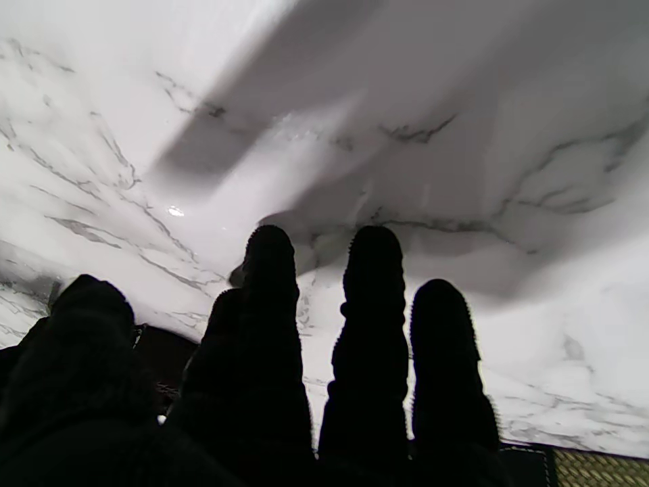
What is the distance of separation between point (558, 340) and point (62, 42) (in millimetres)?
194

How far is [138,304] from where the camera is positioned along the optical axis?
0.20 metres

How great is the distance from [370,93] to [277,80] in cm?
2.4

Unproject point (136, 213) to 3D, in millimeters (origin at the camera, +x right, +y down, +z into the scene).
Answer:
(-79, -13, 146)

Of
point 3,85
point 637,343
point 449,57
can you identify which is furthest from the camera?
point 637,343

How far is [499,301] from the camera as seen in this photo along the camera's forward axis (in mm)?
140

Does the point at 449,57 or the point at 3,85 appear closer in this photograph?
the point at 449,57

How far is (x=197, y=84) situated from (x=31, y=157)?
89 millimetres

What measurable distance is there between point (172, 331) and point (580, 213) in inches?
8.09

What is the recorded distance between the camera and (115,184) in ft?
0.45

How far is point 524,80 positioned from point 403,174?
0.03m

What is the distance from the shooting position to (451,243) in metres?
0.12

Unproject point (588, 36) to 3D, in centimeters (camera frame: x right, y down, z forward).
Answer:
(5.1, -4.0, 8.1)

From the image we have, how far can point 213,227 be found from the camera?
14.3 centimetres

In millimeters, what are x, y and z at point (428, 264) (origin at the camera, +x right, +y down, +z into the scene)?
(35, 7, 134)

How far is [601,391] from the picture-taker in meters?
0.17

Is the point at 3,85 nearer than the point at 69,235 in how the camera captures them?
Yes

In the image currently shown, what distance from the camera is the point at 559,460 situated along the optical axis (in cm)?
20.9

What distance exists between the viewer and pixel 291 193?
123 mm

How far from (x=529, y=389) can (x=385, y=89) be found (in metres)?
0.15

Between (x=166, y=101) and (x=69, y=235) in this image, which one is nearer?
(x=166, y=101)

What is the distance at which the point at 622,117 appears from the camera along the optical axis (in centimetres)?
9.0

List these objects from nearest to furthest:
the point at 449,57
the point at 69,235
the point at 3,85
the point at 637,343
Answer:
the point at 449,57 → the point at 3,85 → the point at 637,343 → the point at 69,235
